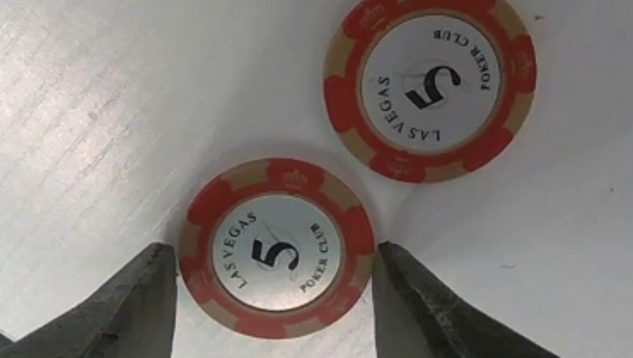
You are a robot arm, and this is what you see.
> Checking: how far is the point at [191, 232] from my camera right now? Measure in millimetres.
around 149mm
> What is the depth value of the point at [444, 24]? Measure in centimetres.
around 13.6cm
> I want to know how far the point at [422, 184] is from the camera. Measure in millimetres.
around 149mm
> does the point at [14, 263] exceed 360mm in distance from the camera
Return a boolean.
false
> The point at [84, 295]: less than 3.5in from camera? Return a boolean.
false
